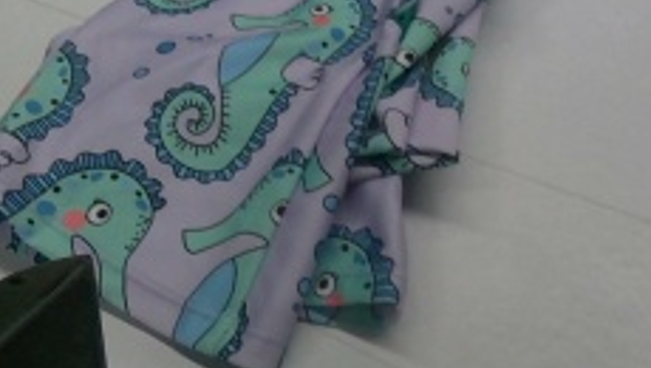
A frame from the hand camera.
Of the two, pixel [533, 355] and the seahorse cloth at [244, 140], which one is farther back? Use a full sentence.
Of the two, pixel [533, 355] and the seahorse cloth at [244, 140], the farther is the seahorse cloth at [244, 140].
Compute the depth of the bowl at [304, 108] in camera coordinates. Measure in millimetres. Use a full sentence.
I can't tell, because I don't see any bowl.
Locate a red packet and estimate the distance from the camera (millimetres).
This image doesn't seem to have a red packet in it.
